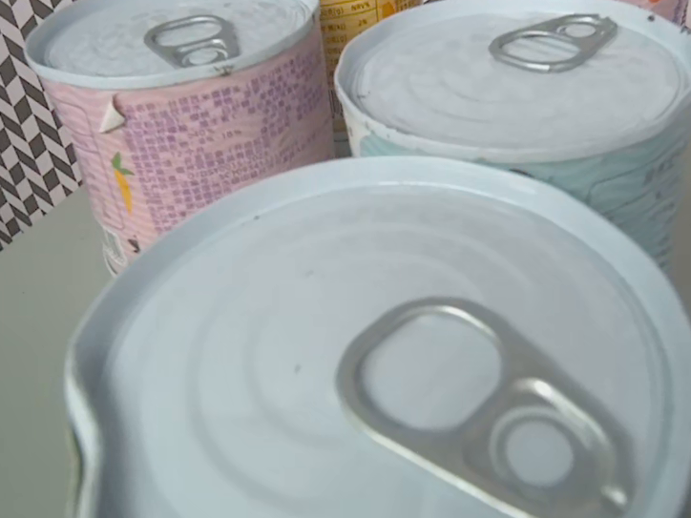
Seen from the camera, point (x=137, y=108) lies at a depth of 139 millimetres.
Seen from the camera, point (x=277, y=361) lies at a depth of 75 millimetres.
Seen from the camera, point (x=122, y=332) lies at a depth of 81 millimetres.
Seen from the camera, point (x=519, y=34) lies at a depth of 142 millimetres.
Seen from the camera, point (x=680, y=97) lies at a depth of 116 millimetres.
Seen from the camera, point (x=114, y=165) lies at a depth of 148 millimetres.
